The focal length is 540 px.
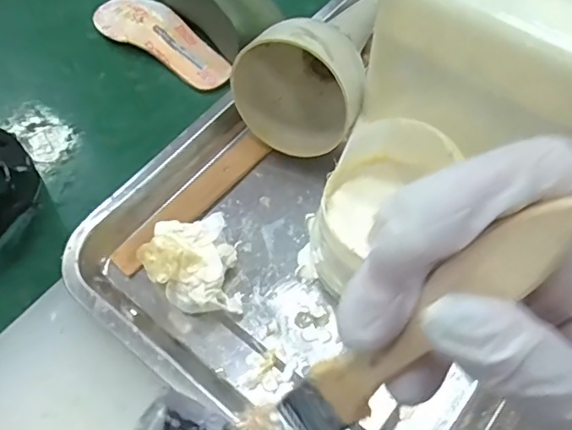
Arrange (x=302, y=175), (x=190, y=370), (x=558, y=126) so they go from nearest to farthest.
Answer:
(x=558, y=126), (x=190, y=370), (x=302, y=175)

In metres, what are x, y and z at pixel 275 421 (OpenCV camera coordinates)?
(-0.004, 0.075, 0.198)

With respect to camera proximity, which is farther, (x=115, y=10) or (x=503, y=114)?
(x=115, y=10)

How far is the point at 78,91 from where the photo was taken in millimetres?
527

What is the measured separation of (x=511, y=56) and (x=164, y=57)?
36.5 cm

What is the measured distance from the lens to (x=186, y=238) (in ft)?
1.15

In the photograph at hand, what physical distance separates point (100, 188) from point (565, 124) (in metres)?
0.37

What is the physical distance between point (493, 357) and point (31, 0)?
0.65m

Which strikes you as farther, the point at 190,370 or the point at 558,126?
the point at 190,370

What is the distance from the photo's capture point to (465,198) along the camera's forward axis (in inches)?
5.02

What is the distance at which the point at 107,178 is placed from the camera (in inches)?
19.06

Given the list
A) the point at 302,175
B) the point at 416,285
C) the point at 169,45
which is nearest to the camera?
the point at 416,285

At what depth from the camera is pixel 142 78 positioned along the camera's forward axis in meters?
0.53

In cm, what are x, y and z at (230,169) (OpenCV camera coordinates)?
(-4.2, -3.4, 40.8)

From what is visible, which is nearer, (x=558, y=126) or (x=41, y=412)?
(x=558, y=126)

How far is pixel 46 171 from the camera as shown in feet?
1.58

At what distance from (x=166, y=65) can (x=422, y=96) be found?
304 mm

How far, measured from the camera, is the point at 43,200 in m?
0.47

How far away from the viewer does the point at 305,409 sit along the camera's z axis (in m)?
0.19

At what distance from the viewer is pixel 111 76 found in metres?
0.54

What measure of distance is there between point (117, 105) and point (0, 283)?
0.633 ft

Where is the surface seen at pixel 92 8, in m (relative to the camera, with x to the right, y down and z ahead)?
(-0.207, -0.221, 0.583)

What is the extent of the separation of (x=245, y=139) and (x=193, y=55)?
16.4 centimetres
